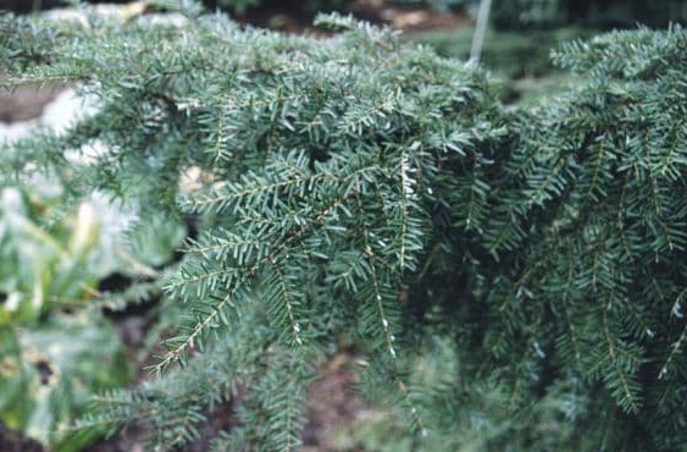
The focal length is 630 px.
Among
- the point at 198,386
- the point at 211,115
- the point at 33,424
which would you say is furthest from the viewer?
the point at 33,424

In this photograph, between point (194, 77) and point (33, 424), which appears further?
point (33, 424)

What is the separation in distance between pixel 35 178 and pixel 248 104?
1.92m

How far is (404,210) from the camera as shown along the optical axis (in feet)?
2.80

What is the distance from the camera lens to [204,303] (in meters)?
0.83

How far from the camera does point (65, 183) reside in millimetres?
1434

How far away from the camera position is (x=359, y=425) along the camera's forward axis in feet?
7.71

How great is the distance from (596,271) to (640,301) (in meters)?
0.12

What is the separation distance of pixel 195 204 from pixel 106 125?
0.39 metres

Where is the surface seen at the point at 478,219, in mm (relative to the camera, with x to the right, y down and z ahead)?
(220, -11, 1018)

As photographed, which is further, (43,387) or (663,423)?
(43,387)

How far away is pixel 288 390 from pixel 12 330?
138cm

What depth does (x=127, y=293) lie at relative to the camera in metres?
1.78

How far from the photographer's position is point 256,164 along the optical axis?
3.48ft

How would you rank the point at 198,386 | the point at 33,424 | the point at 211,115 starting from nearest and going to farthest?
the point at 211,115
the point at 198,386
the point at 33,424

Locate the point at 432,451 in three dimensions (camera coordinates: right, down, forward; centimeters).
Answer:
(28, 70, 196)

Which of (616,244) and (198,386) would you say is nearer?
(616,244)

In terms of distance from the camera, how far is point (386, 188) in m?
0.91

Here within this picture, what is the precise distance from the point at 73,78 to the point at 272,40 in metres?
0.35

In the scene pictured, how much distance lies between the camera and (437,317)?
1.29 m

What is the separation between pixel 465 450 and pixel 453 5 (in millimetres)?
4123

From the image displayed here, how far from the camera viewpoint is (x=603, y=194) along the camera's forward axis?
1023 millimetres

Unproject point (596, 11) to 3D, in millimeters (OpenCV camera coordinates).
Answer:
(1173, -994, 2890)
